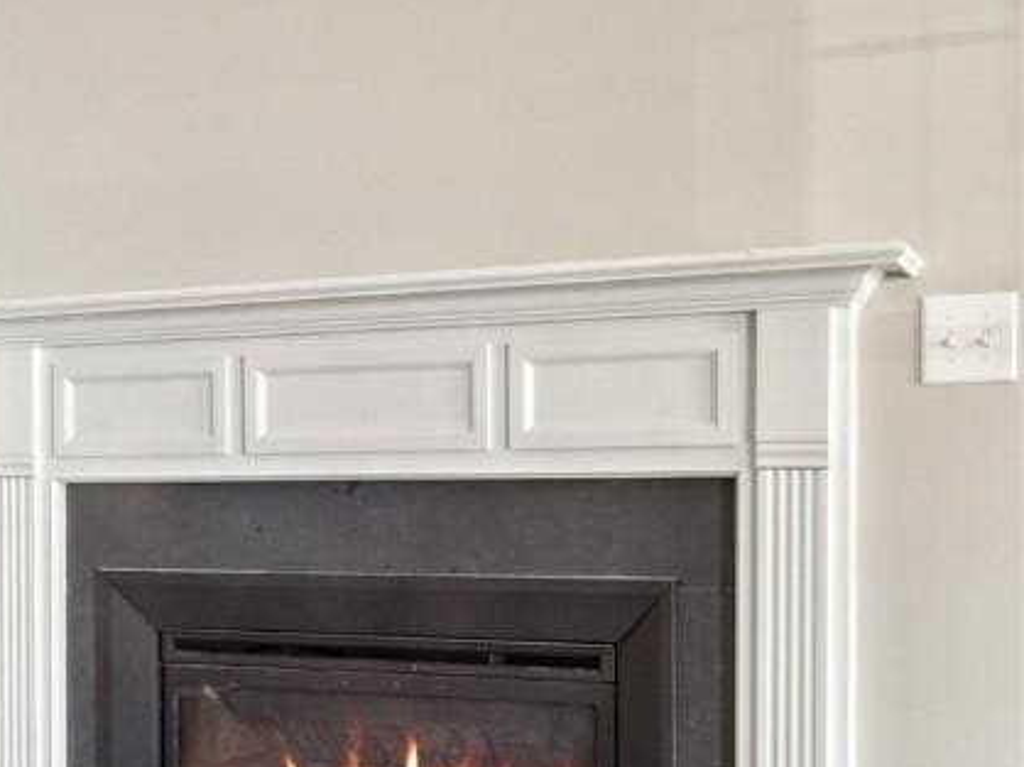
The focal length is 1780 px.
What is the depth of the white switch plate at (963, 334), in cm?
236.5
